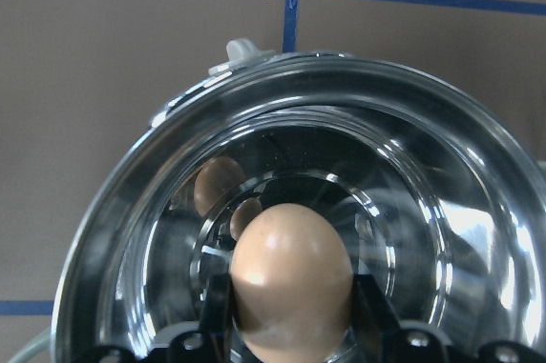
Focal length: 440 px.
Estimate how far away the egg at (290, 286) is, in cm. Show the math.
Real span: about 3.8 cm
Endpoints: (233, 294), (351, 279)
Span in pixels = sqrt((351 - 233)^2 + (294 - 279)^2) = 119 px
Distance from the camera = focal length * real span / span in pixels = 440 * 3.8 / 119 = 14.1 cm
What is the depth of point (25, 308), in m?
0.319
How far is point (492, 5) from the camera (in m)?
0.368
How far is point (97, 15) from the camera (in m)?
0.326
